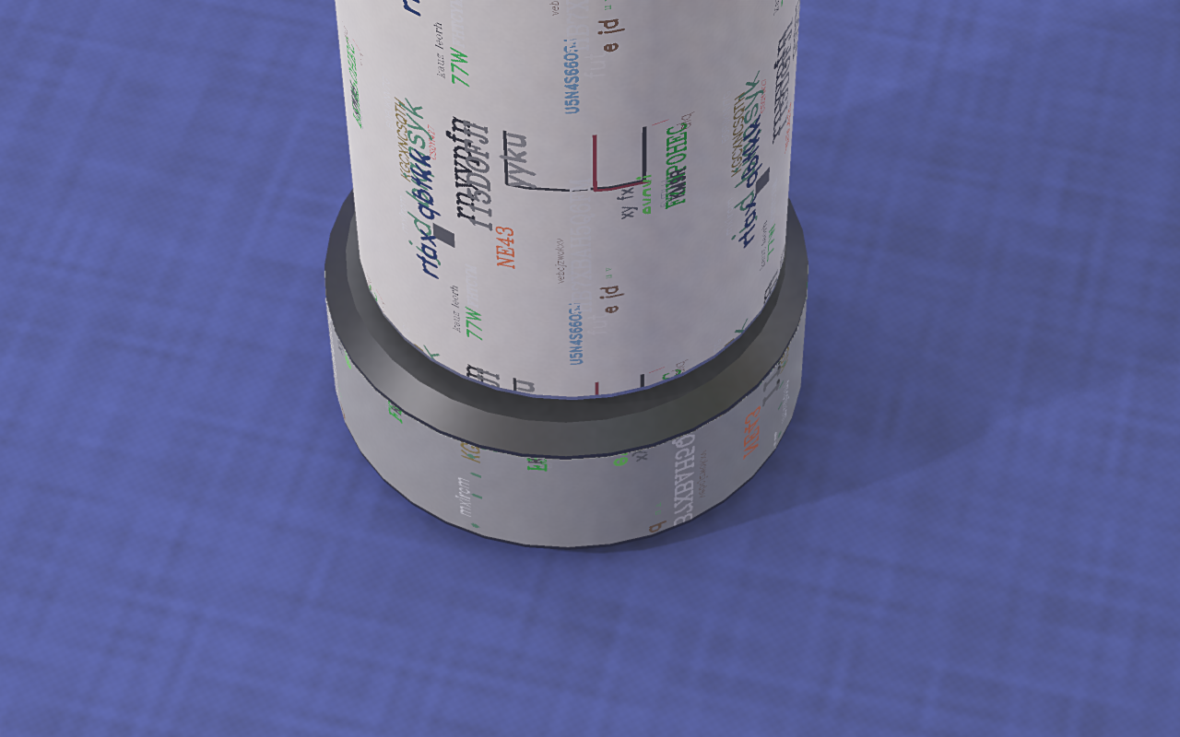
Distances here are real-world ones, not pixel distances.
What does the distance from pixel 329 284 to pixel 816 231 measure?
10.2 cm

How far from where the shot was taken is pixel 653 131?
0.49m

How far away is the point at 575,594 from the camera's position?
558 mm

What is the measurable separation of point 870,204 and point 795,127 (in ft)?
0.08

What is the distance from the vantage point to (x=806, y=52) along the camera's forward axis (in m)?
0.64

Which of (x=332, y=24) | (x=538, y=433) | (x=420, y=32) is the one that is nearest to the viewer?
(x=420, y=32)

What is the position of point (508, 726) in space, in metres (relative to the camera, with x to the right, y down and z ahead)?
(-0.014, 0.060, 0.541)

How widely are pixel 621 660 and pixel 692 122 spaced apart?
106mm

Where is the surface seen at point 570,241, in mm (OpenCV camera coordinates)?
(-3, -20, 504)

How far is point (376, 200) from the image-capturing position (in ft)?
1.71

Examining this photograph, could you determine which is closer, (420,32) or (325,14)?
(420,32)

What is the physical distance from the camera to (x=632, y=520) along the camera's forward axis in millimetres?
555

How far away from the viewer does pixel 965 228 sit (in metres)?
0.61

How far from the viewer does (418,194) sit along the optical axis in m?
0.51

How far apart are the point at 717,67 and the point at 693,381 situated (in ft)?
0.25

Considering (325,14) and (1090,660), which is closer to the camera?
(1090,660)

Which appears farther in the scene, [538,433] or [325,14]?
[325,14]

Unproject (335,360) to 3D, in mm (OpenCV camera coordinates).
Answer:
(-45, -1, 569)

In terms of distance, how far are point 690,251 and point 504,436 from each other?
4.9cm

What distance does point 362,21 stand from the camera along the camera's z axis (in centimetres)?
49.0

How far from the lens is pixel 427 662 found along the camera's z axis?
0.55 meters

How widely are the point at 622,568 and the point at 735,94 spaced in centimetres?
10.4

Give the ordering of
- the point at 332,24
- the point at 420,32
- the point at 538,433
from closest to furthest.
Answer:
the point at 420,32 → the point at 538,433 → the point at 332,24
